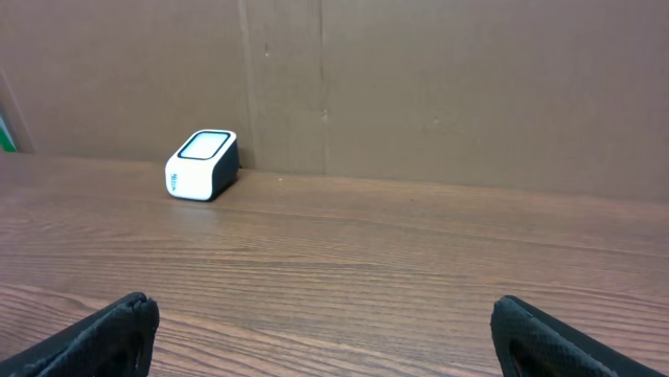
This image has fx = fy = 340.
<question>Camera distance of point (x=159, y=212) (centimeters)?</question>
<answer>53.6 cm</answer>
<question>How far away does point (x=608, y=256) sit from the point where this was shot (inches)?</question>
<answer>16.3 in</answer>
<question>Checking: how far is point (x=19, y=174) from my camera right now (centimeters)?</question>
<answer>69.2 cm</answer>
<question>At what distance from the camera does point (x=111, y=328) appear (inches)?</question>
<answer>2.9 in</answer>
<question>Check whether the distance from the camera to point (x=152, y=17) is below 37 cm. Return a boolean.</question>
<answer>False</answer>
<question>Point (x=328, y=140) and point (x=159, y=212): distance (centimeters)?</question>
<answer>31.1 cm</answer>
